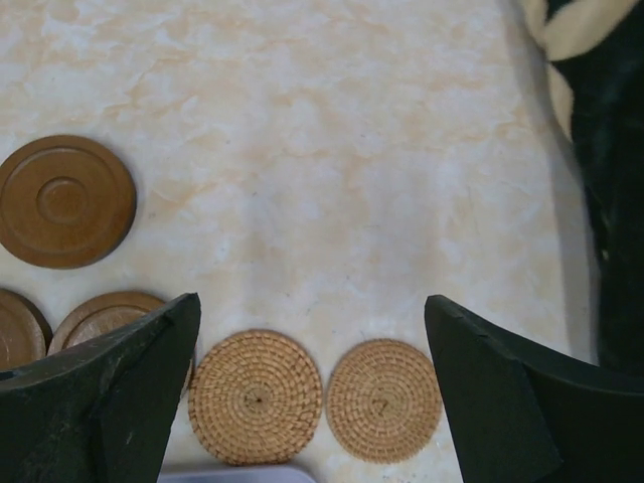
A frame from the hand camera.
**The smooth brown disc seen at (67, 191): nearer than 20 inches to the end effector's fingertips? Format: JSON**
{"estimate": true}

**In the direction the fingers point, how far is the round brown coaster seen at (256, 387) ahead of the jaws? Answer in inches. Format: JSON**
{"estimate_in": 1.4}

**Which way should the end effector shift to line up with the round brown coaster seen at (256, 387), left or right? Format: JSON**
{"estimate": "left"}

